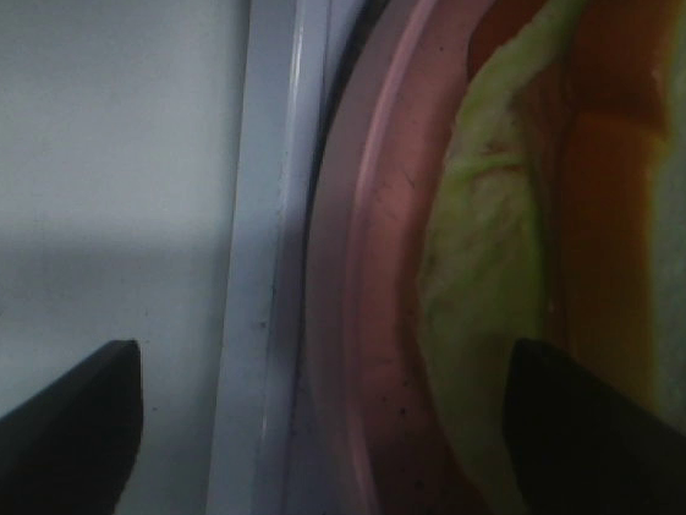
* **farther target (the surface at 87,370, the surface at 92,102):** surface at 92,102
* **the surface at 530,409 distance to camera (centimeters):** 11.2
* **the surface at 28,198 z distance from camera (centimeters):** 15.6
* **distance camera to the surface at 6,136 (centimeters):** 15.1
